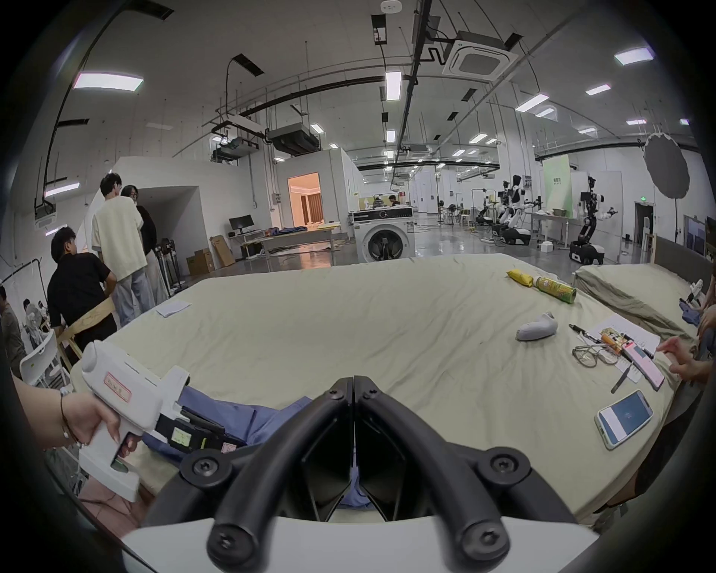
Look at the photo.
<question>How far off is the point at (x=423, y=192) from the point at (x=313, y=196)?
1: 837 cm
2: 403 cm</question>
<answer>2</answer>
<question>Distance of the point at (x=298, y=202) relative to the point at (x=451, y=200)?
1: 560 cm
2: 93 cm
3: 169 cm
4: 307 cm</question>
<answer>1</answer>
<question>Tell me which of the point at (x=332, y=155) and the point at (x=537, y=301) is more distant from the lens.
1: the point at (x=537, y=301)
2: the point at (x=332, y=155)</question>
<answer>2</answer>
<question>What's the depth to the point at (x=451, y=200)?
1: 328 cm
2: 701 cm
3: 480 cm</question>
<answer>2</answer>
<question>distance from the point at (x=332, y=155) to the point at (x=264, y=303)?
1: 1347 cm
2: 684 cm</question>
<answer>2</answer>
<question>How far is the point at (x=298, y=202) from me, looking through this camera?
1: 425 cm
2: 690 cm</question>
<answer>2</answer>
